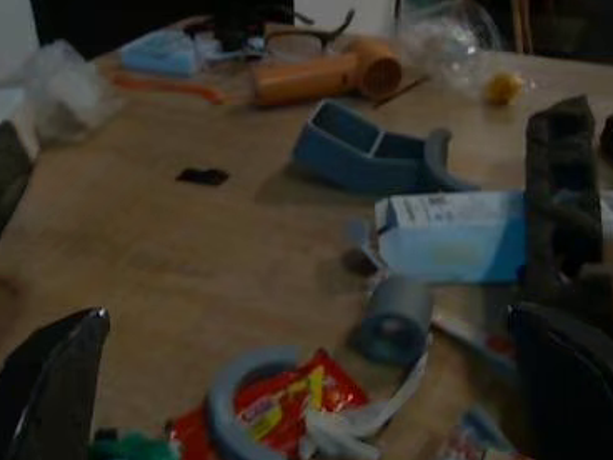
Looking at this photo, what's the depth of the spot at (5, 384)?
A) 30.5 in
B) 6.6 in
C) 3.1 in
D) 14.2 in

C

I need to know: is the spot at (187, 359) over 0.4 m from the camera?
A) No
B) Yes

A

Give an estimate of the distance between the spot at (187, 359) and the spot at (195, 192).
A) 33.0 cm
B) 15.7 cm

B

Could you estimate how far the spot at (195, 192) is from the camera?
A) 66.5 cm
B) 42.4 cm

B

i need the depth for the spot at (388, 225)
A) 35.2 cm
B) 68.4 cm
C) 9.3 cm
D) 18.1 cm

A

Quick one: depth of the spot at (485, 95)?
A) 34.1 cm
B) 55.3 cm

B

